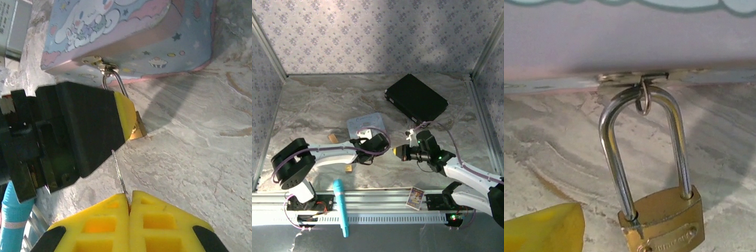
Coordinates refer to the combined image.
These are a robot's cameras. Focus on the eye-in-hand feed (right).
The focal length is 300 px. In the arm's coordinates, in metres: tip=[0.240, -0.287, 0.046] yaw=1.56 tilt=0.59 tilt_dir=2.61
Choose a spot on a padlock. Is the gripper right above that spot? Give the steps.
Padlock: pixel (661, 220)
Spot straight below the gripper: (664, 210)
Error right in the picture ≈ -0.001 m
Error up in the picture ≈ -0.004 m
Picture right, in the arm's axes = (cos(yaw), sin(yaw)) = (cos(1.56), sin(1.56)) = (0.011, 1.000)
Picture up, in the arm's axes = (-sin(yaw), cos(yaw)) = (-1.000, 0.011)
Move = error right * picture right + error up * picture up = -0.001 * (0.011, 1.000) + (-0.004) * (-1.000, 0.011) = (0.004, -0.001) m
New position = tip + move = (0.240, -0.287) + (0.004, -0.001) = (0.244, -0.288) m
Length of the move = sqrt(0.004^2 + (-0.001)^2) = 0.004 m
Lined up (within 0.02 m)? 0.004 < 0.02, so yes
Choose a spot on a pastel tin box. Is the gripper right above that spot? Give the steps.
Pastel tin box: pixel (664, 16)
Spot straight below the gripper: (664, 210)
Error right in the picture ≈ -0.017 m
Error up in the picture ≈ 0.047 m
Picture right, in the arm's axes = (cos(yaw), sin(yaw)) = (cos(1.56), sin(1.56)) = (0.011, 1.000)
Picture up, in the arm's axes = (-sin(yaw), cos(yaw)) = (-1.000, 0.011)
Move = error right * picture right + error up * picture up = -0.017 * (0.011, 1.000) + 0.047 * (-1.000, 0.011) = (-0.047, -0.016) m
New position = tip + move = (0.240, -0.287) + (-0.047, -0.016) = (0.193, -0.303) m
Length of the move = sqrt((-0.047)^2 + (-0.016)^2) = 0.050 m
Lined up (within 0.02 m)? 0.050 >= 0.02, so no
